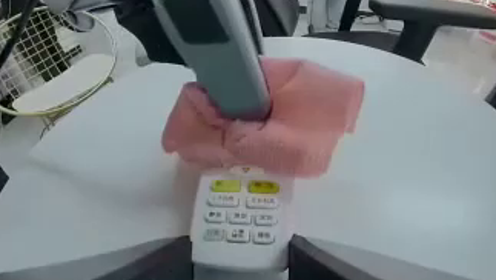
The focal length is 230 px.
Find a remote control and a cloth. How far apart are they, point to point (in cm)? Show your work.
Remote control: at (241, 213), depth: about 11.0 cm
Cloth: at (300, 114), depth: about 11.5 cm
Difference across the image: about 5.7 cm
Depth difference = 11.5 - 11.0 = 0.5 cm
Distance = sqrt(difference across the image^2 + depth difference^2) = sqrt(5.7^2 + 0.5^2) = 5.7 cm
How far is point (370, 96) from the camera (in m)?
0.205
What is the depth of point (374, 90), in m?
0.211
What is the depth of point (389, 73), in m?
0.228
